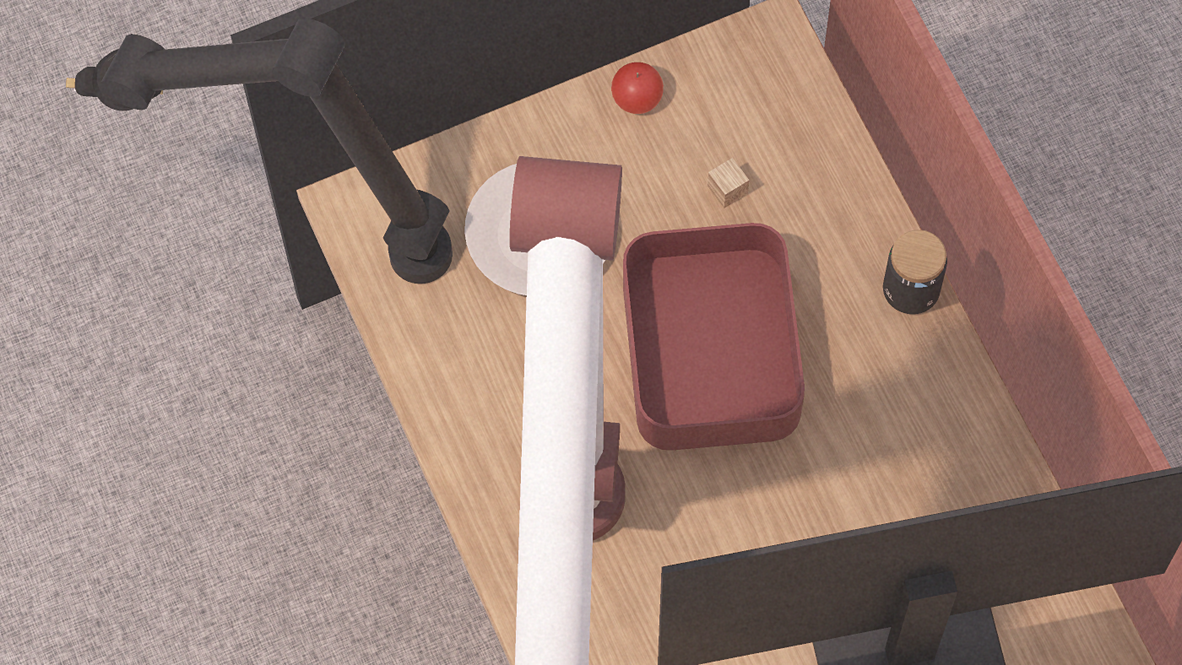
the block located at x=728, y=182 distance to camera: 382 cm
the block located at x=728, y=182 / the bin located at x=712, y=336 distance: 20 cm
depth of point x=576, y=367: 294 cm
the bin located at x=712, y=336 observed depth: 378 cm
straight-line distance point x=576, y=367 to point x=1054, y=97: 191 cm
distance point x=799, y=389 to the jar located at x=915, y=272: 20 cm
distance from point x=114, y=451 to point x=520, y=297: 91 cm
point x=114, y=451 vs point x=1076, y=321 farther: Point x=114, y=451
